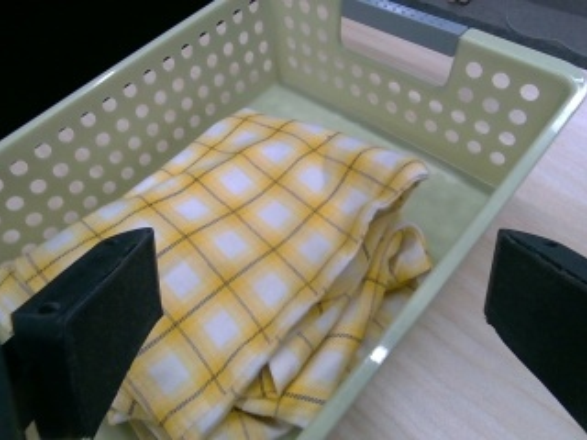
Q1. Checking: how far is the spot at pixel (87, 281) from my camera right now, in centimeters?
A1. 6.2 cm

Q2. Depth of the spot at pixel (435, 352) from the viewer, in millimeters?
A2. 202 mm

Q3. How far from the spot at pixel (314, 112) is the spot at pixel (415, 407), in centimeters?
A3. 20.9 cm

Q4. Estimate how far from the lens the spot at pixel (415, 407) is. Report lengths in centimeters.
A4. 19.0 cm

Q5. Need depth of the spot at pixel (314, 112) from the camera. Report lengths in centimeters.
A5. 30.2 cm

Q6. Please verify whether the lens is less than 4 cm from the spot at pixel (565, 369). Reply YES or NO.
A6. NO

